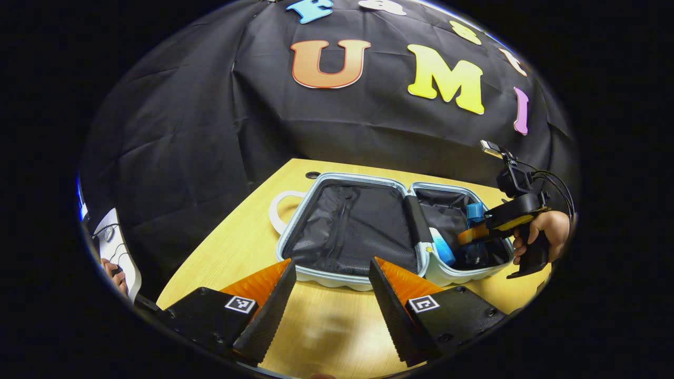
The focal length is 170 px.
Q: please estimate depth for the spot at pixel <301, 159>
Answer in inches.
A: ~26.2 inches
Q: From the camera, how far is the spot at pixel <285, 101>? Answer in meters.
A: ~0.530 meters
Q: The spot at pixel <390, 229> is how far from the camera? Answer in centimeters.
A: ~27.8 centimeters
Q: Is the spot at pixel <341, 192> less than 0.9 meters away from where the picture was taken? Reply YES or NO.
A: YES
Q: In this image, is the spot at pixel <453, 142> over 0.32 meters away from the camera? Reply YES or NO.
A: YES
